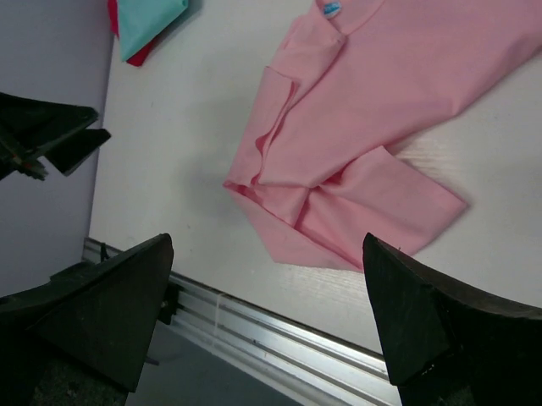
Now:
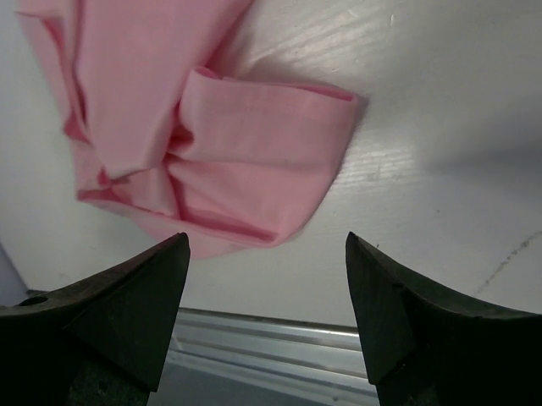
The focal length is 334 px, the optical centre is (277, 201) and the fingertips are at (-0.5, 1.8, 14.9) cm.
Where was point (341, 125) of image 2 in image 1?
[449, 214]
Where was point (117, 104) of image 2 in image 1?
[303, 142]
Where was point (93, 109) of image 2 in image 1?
[282, 138]
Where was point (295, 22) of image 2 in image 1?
[447, 149]
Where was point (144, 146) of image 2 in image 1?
[313, 174]
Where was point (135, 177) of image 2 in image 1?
[275, 189]
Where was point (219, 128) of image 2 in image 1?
[374, 183]
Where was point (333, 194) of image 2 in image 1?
[421, 254]
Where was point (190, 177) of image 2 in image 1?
[322, 205]
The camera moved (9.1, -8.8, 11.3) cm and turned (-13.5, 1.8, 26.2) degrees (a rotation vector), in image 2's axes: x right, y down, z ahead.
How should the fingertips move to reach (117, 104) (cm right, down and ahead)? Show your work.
Match in image 1: (303, 142)
Lens distortion: small
Corrected for the turn = (303, 142) rotated by (13.5, -1.8, -26.2) degrees = (245, 55)
Disparity in x = 245 - 117 = 128 px
Pixels from centre = 245 - 277 = -32 px
Depth = (focal length * move right - pixels from centre * move ahead) / disparity = (334 * 9.1 - (-32) * 11.3) / 128 = (3039.4 - (-361.6)) / 128 = 3401 / 128 = 26.6 cm
Right of the camera ~ -12.9 cm
Down from the camera ~ -7.8 cm
From the fingertips = (right, down, depth) - fingertips = (-12.9, -7.8, 26.6) - (-0.5, 1.8, 14.9) = (-12.4, -9.6, 11.7) cm
Between the fingers? no
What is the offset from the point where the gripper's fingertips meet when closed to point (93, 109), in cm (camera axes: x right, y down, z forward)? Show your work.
Match in image 1: (282, 138)
Lens distortion: small
Corrected for the turn = (282, 138) rotated by (13.5, -1.8, -26.2) degrees = (223, 61)
Disparity in x = 223 - 93 = 130 px
Pixels from centre = 223 - 277 = -54 px
Depth = (focal length * move right - pixels from centre * move ahead) / disparity = (334 * 9.1 - (-54) * 11.3) / 130 = (3039.4 - (-610.2)) / 130 = 3649.6 / 130 = 28.1 cm
Right of the camera ~ -15.7 cm
Down from the camera ~ -7.8 cm
From the fingertips = (right, down, depth) - fingertips = (-15.7, -7.8, 28.1) - (-0.5, 1.8, 14.9) = (-15.2, -9.6, 13.2) cm
Between the fingers? no
